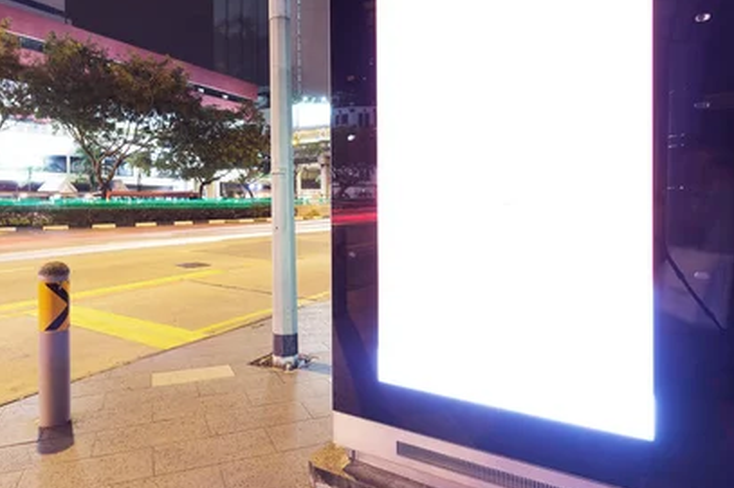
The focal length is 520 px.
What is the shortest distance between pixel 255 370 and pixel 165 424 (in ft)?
4.09

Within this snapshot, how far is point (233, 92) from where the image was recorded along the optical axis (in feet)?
201

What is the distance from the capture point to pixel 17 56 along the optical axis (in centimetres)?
2293

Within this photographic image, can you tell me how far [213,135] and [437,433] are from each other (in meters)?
33.2

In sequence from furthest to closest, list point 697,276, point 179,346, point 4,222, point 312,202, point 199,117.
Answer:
point 312,202, point 199,117, point 4,222, point 179,346, point 697,276

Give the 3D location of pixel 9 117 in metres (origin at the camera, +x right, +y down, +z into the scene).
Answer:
(-18.05, -6.34, 24.07)

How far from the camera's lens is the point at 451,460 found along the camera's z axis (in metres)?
2.58

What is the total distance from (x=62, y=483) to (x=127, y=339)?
317cm

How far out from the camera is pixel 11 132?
124 feet

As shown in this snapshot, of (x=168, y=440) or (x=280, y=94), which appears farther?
(x=280, y=94)

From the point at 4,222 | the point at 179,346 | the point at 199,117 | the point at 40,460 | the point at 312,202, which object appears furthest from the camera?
the point at 312,202

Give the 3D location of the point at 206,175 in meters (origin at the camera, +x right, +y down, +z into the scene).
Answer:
(-11.68, -4.95, 36.27)

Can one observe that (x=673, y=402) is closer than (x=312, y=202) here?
Yes

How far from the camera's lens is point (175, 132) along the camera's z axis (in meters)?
30.5

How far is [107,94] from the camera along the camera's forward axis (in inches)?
1009

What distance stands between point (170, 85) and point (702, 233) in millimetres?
30575

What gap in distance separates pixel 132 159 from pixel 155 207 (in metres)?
8.79

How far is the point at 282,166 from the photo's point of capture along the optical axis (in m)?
4.65

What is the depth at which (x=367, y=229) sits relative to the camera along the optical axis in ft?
9.03

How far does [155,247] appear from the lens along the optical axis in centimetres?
1543

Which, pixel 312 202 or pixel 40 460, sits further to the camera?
pixel 312 202

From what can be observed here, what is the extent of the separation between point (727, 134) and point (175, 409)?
3.76m

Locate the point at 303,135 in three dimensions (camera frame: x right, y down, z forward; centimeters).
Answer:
(-669, -1115, 5245)
